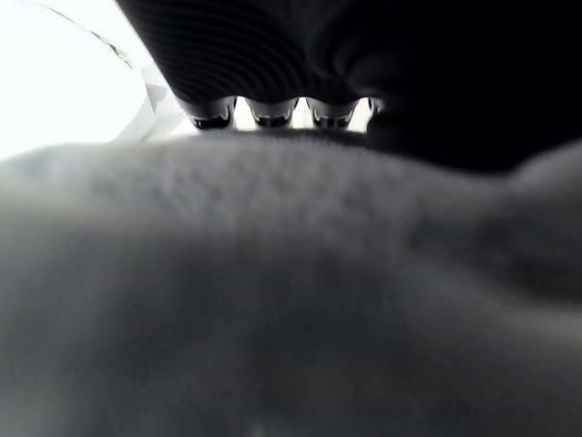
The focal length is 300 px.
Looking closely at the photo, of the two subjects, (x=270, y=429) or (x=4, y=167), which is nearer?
(x=270, y=429)

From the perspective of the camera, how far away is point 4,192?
0.236 feet

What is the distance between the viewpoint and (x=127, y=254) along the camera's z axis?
0.067 metres

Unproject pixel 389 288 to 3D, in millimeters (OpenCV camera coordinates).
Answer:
(20, 14, 61)

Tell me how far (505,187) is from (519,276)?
20 millimetres

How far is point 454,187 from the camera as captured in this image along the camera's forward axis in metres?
0.071

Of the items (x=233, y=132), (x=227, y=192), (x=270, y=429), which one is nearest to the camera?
(x=270, y=429)

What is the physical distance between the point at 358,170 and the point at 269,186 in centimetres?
2.2

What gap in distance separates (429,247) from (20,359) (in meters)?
0.085

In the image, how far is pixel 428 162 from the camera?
77 millimetres

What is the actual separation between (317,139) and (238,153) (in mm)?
29

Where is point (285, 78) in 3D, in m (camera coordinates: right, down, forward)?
(-0.001, -0.034, 0.075)

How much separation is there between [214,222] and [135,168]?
0.082 feet

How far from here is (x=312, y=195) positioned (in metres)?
0.071

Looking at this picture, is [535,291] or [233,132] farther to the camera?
[233,132]

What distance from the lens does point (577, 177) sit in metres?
0.064

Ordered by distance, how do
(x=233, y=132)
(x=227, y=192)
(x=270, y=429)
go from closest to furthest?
1. (x=270, y=429)
2. (x=227, y=192)
3. (x=233, y=132)

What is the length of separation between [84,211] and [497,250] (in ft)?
0.304

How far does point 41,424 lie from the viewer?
0.052m

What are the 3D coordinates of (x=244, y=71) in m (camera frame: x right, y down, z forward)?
(-0.011, -0.035, 0.073)

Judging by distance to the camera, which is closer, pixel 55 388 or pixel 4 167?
pixel 55 388

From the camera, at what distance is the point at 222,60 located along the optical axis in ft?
0.233

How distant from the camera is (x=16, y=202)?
0.232ft
